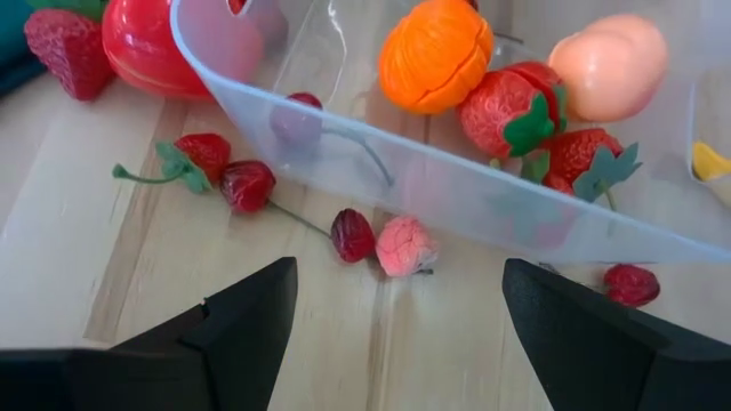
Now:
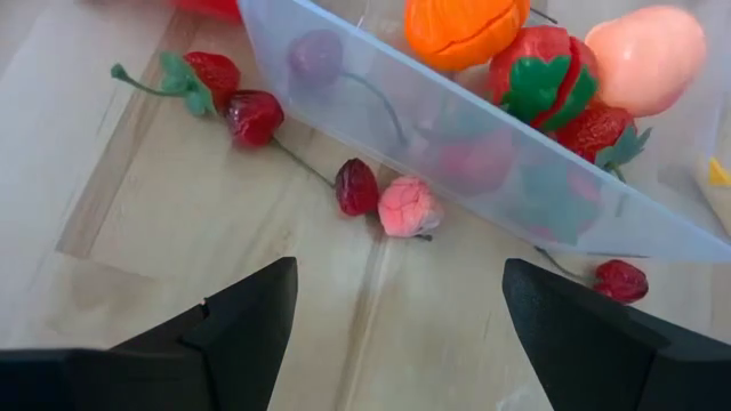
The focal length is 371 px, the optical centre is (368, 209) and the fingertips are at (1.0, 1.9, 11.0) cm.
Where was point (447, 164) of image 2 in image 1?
[436, 199]
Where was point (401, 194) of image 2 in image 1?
[395, 236]
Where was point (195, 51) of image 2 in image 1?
[187, 135]
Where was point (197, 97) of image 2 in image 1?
[193, 177]
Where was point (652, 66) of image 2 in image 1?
[619, 75]
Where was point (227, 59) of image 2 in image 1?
[217, 136]
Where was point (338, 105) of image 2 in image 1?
[325, 160]
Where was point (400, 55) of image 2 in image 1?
[366, 128]
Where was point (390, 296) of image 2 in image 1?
[402, 331]
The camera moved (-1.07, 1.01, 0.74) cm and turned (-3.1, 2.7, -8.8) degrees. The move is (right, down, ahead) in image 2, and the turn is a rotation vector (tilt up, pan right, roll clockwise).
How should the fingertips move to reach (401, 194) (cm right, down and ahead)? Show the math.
In image 1: (395, 236)
Lens distortion: small
Corrected for the turn = (395, 236) rotated by (3.1, -2.7, 8.8) degrees = (375, 218)
Parallax in x = 375 - 401 = -26 px
Pixels from centre = 375 - 368 = 7 px
Depth = (focal length * move right - pixels from centre * move ahead) / parallax = (371 * (-1.07) - 7 * 0.74) / (-26) = (-396.97 - 5.18) / (-26) = -402.15 / (-26) = 15.5 cm
Right of the camera = (x - centre x) * depth / focal length = (401 - 368) * 15.5 / 371 = 1.4 cm
Down from the camera = (y - centre y) * depth / focal length = (194 - 209) * 15.5 / 371 = -0.6 cm
Offset = (right, down, depth) - fingertips = (1.4, -0.6, 15.5) - (1.0, 1.9, 11.0) = (0.4, -2.5, 4.5) cm
Between the fingers? no
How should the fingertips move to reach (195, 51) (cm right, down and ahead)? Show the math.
In image 1: (187, 135)
Lens distortion: small
Corrected for the turn = (187, 135) rotated by (3.1, -2.7, 8.8) degrees = (178, 82)
Parallax in y = 82 - 51 = 31 px
Pixels from centre = 82 - 209 = -127 px
Depth = (focal length * move down - pixels from centre * move ahead) / parallax = (371 * 1.01 - (-127) * 0.74) / 31 = (374.71 - (-93.98)) / 31 = 468.69 / 31 = 15.1 cm
Right of the camera = (x - centre x) * depth / focal length = (195 - 368) * 15.1 / 371 = -7.0 cm
Down from the camera = (y - centre y) * depth / focal length = (51 - 209) * 15.1 / 371 = -6.4 cm
Offset = (right, down, depth) - fingertips = (-7.0, -6.4, 15.1) - (1.0, 1.9, 11.0) = (-8.0, -8.3, 4.1) cm
Between the fingers? no
